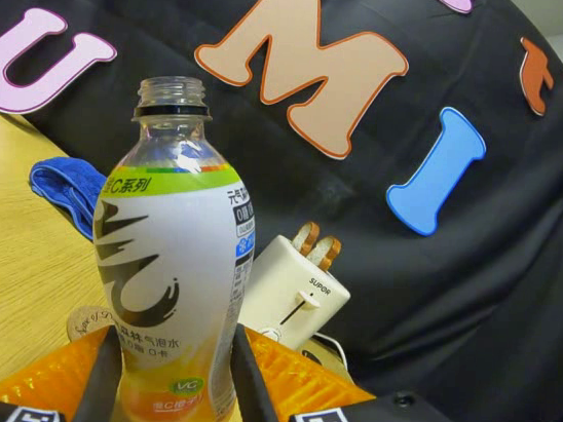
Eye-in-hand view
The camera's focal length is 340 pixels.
Q: If you stretched a string from pixel column 129, row 251 straight to pixel column 137, row 177, how long would it be?
A: Around 28 millimetres
Q: Who's closer to the camera, pixel column 129, row 251 or pixel column 201, row 48?
A: Pixel column 129, row 251
Q: Determine whether pixel column 41, row 92 is positioned at a distance of less than 1000 millimetres from the camera. Reply YES or NO.
A: YES
Q: Pixel column 309, row 169 is how far from the camera?
A: Around 691 millimetres
Q: Pixel column 133, row 70 is how far from the camera?
A: Around 571 millimetres
Q: Estimate the real-world distance between pixel column 133, row 70 and pixel column 309, row 169.
A: Around 438 millimetres
Q: Looking at this photo, what's the depth of pixel column 162, row 378?
A: Around 114 millimetres
